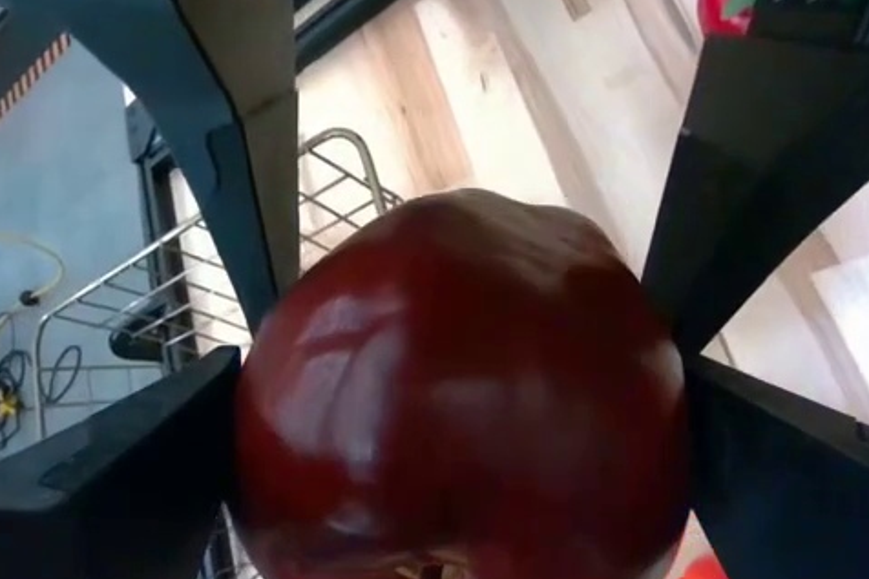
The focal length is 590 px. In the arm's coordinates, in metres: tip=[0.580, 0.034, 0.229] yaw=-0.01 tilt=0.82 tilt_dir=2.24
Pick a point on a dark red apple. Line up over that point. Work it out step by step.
Dark red apple: at (459, 389)
Where the gripper would land: (452, 371)
Error right in the picture ≈ 0.020 m
Error up in the picture ≈ -0.006 m
Picture right, in the arm's axes = (cos(yaw), sin(yaw)) = (cos(-0.01), sin(-0.01)) = (1.000, -0.010)
Picture up, in the arm's axes = (-sin(yaw), cos(yaw)) = (0.010, 1.000)
Move = error right * picture right + error up * picture up = 0.020 * (1.000, -0.010) + (-0.006) * (0.010, 1.000) = (0.020, -0.006) m
New position = tip + move = (0.580, 0.034) + (0.020, -0.006) = (0.600, 0.028) m
Distance to move = sqrt(0.020^2 + (-0.006)^2) = 0.021 m
Already lined up (within 0.02 m)? 0.021 >= 0.02, so no
